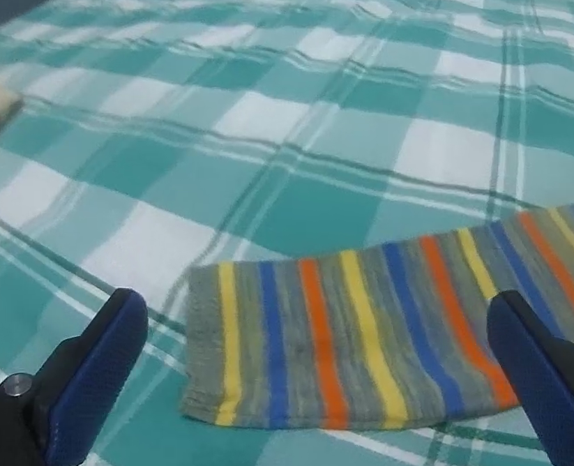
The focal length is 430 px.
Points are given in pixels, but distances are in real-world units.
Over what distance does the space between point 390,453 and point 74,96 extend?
499 millimetres

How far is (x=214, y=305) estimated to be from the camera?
0.833 ft

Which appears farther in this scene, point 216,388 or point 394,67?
point 394,67

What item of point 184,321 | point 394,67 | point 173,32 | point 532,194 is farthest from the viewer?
point 173,32

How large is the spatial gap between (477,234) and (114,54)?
532 millimetres

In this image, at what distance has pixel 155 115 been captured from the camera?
16.12 inches

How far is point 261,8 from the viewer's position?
2.010ft

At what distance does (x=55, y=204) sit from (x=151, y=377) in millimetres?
192

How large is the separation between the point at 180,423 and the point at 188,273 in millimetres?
101

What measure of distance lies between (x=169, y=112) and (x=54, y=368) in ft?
1.228

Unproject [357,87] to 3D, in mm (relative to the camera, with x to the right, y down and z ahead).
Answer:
(69, -143, 405)

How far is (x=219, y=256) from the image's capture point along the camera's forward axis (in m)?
0.281

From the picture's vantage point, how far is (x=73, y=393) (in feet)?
0.234

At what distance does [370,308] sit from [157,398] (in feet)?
0.428

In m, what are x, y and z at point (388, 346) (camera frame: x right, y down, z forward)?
(0.055, 0.064, 0.230)

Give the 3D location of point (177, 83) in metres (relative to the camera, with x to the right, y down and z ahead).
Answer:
(-0.125, -0.164, 0.452)

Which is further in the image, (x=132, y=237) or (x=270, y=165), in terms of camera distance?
(x=270, y=165)

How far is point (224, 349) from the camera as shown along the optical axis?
0.775ft

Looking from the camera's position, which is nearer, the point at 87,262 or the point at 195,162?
the point at 87,262

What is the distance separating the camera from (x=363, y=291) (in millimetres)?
254

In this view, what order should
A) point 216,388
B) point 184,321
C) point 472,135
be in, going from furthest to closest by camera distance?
point 472,135 > point 184,321 > point 216,388

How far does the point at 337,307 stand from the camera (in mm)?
247

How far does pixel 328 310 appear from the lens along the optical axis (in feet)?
0.807
